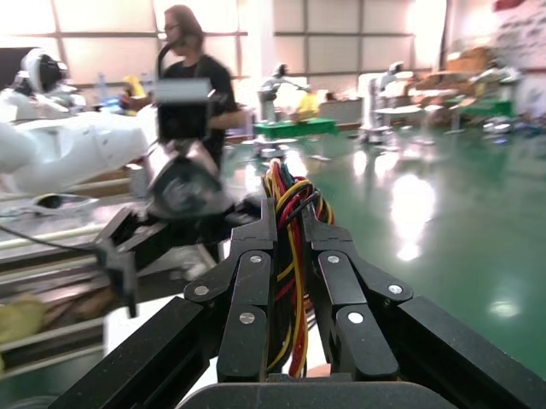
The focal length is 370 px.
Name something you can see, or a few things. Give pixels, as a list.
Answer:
- person (192,60)

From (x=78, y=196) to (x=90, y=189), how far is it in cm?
9.5

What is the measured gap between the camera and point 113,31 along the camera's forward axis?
520.9cm

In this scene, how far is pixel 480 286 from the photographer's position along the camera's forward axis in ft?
8.120

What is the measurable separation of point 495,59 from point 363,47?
7.013ft

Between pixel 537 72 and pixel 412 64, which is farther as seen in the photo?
pixel 412 64

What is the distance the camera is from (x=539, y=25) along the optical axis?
5.661 meters

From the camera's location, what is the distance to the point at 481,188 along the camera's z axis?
14.100 ft

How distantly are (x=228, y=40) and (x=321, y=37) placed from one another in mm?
1578

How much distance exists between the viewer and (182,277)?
1890mm

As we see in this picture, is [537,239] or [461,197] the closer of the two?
[537,239]

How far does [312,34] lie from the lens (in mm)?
6179

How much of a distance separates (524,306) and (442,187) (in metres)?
2.307

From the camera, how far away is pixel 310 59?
20.737ft

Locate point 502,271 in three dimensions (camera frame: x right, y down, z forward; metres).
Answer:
(1.610, 0.472, 2.645)

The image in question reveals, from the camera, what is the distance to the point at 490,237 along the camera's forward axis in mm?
3159

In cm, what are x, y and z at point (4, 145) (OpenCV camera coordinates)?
(-37.1, -8.2, 49.9)
